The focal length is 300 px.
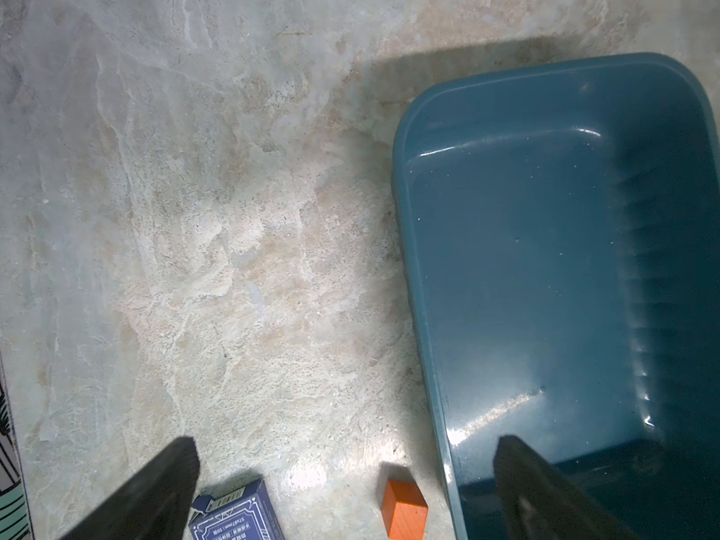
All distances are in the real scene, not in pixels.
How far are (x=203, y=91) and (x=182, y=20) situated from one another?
0.060m

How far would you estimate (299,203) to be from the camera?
0.875 feet

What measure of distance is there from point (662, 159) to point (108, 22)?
485 mm

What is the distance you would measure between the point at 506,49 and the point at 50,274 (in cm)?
44.7

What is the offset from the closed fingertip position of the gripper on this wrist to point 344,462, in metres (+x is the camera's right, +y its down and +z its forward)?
(-0.010, 0.109, 0.173)

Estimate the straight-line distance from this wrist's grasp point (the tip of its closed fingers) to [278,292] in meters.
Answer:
0.185

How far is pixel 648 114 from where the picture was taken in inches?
10.53

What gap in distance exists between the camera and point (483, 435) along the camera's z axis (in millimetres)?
279

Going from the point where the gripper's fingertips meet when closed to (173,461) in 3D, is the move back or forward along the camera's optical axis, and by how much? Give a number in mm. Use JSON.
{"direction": "back", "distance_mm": 17}

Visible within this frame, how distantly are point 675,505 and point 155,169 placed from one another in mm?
494

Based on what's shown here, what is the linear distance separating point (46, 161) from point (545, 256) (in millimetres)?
447

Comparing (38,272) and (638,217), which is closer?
(38,272)

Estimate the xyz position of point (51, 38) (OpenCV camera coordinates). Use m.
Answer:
(-0.262, -0.185, 0.247)

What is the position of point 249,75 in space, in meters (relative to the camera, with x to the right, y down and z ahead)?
(-0.097, -0.159, 0.264)

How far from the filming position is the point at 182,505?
8.2 cm

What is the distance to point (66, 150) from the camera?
9.74 inches

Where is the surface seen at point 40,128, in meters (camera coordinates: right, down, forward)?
(-0.272, -0.112, 0.245)

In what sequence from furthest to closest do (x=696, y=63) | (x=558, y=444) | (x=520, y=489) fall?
(x=696, y=63), (x=558, y=444), (x=520, y=489)

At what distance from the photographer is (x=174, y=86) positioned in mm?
257

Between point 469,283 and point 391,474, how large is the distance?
0.175 metres

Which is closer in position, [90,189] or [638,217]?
[90,189]

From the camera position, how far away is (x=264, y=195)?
264mm

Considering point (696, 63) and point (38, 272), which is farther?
point (696, 63)

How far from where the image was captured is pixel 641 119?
0.273 metres

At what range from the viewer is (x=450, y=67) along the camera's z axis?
28.4cm

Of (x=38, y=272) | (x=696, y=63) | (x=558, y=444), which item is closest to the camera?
(x=38, y=272)

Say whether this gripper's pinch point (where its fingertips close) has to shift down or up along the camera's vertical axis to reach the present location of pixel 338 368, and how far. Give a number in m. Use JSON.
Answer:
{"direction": "down", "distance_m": 0.031}
